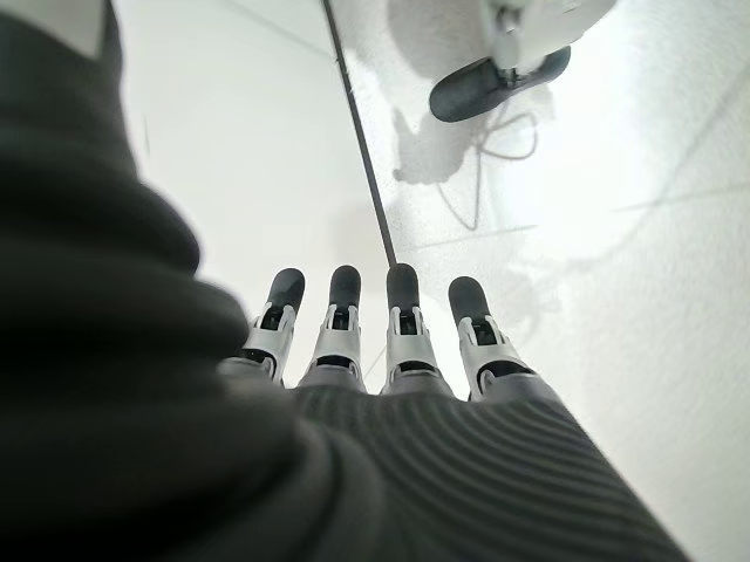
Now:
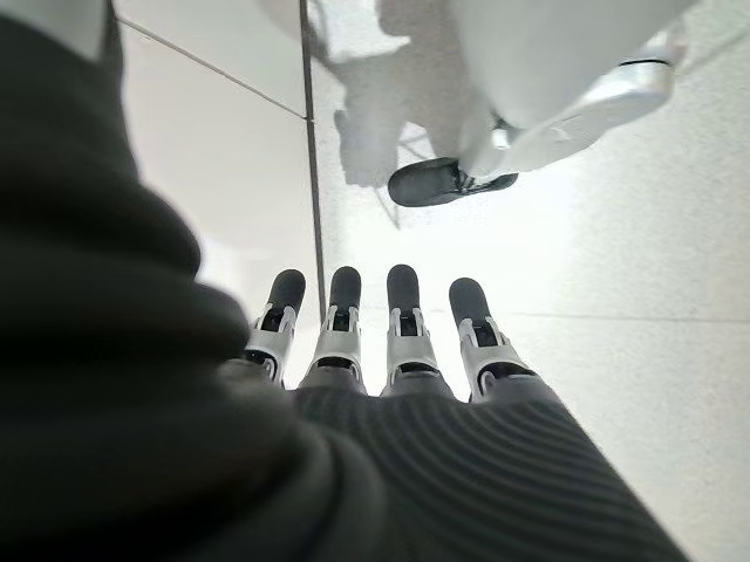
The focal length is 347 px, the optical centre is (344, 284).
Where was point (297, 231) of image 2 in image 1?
[344, 164]
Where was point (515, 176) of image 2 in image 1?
[566, 50]
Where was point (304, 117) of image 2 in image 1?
[333, 57]
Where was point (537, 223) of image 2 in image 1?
[607, 99]
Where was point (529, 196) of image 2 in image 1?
[591, 72]
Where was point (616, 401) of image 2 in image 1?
out of view
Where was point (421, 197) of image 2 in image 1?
[465, 105]
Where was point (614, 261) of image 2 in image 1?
[712, 120]
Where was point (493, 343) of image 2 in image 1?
on the gripper
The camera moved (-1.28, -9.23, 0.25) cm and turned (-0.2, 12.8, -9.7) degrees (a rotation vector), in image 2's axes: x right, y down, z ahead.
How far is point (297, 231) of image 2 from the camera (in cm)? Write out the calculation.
In image 1: (344, 164)
Lens distortion: small
Corrected for the turn = (344, 164) rotated by (0.2, -12.8, 9.7) degrees = (287, 155)
Disparity in y = 155 − 231 = -76 px
Pixels from centre = 155 − 284 = -129 px
Depth = (focal length × move down − pixels from centre × move ahead) ÷ disparity = (347 × (-9.23) − (-129) × 0.25) ÷ (-76) = (-3202.81 − (-32.25)) ÷ (-76) = -3170.56 ÷ (-76) = 41.7 cm
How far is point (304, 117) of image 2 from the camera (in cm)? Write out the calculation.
In image 1: (333, 57)
Lens distortion: small
Corrected for the turn = (333, 57) rotated by (0.2, -12.8, 9.7) degrees = (294, 45)
Disparity in y = 45 − 117 = -72 px
Pixels from centre = 45 − 284 = -239 px
Depth = (focal length × move down − pixels from centre × move ahead) ÷ disparity = (347 × (-9.23) − (-239) × 0.25) ÷ (-72) = (-3202.81 − (-59.75)) ÷ (-72) = -3143.06 ÷ (-72) = 43.7 cm
